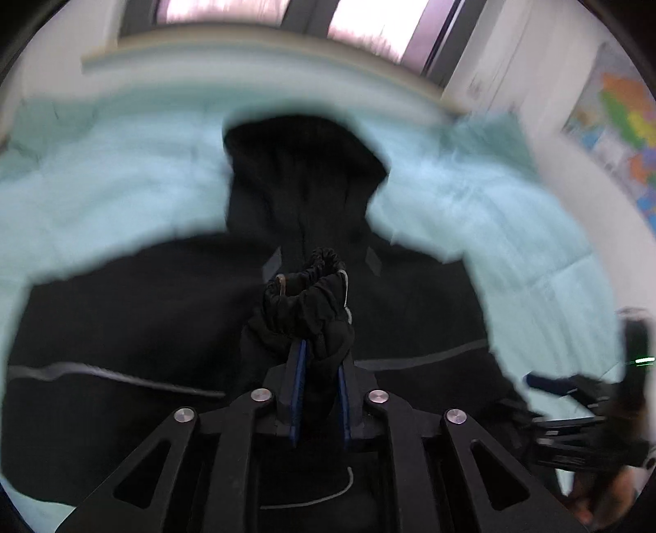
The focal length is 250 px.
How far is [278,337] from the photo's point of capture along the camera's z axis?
0.110m

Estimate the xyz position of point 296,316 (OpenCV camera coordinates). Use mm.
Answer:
(-12, 15, 105)

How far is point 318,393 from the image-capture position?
0.329 ft

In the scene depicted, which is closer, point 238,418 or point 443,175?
point 238,418

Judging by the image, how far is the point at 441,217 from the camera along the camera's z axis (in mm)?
474

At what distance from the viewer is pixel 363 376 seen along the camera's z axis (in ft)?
0.291

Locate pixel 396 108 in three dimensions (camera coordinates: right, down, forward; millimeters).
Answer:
(232, -552, 657)

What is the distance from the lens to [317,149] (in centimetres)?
35.3

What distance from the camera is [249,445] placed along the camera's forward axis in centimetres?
5.4

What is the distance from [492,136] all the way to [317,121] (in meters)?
0.646

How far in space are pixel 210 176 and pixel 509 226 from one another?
24.92 inches

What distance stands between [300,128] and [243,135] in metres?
0.085

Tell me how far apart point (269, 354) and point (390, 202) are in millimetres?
405

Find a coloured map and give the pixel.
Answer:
[615,122]

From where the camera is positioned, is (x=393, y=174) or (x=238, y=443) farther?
(x=393, y=174)

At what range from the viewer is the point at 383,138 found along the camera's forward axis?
594mm

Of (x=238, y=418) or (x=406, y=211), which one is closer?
(x=238, y=418)

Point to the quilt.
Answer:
[102,184]

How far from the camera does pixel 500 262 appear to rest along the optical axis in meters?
0.436
